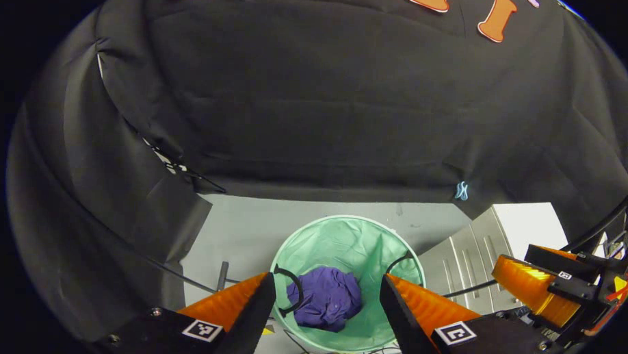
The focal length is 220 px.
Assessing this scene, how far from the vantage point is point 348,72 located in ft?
1.780

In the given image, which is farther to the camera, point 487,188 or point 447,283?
point 487,188

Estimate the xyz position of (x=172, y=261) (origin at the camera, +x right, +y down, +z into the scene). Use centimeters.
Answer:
(-59.0, 37.7, 69.7)

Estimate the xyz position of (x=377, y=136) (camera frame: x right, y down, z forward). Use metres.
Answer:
(0.224, -0.164, 0.737)

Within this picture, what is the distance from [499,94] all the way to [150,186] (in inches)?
49.02

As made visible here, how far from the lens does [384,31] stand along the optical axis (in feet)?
1.398

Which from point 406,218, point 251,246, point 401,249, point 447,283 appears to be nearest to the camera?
point 401,249

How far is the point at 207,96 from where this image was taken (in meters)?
0.566

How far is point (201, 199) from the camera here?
0.916 m

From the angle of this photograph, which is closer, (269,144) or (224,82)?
(224,82)

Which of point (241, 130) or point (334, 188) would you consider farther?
point (334, 188)

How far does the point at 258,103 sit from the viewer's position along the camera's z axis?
23.98 inches

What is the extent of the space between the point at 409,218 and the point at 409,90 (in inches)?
33.40

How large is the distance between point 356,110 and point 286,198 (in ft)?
1.871

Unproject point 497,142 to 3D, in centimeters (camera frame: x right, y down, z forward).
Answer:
(76.0, -17.7, 66.5)

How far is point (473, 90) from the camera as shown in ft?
1.685

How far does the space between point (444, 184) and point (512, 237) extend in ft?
2.009

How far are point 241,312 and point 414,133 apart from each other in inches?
31.03

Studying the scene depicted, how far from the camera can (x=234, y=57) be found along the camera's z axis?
46.9 centimetres

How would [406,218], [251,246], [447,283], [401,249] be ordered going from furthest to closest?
[406,218] → [251,246] → [447,283] → [401,249]

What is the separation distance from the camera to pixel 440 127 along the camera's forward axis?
0.674 meters

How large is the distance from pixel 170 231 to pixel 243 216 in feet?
1.130

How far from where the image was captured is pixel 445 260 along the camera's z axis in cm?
63.7
